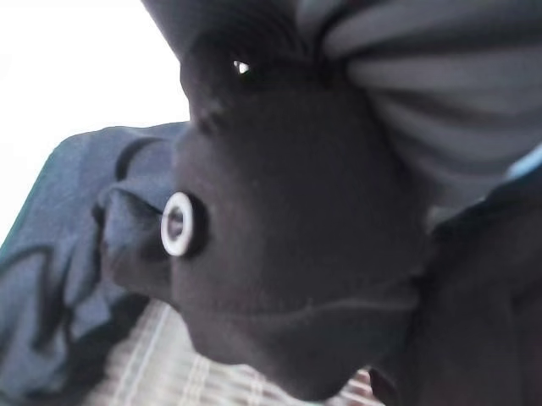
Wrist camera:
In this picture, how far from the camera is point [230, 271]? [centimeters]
6.4 centimeters
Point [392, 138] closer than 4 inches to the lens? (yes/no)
yes
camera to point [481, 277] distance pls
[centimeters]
9.2 centimeters
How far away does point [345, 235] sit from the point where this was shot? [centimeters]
6.1 centimeters
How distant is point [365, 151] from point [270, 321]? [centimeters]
4.6 centimeters
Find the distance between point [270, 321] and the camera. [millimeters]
64 millimeters
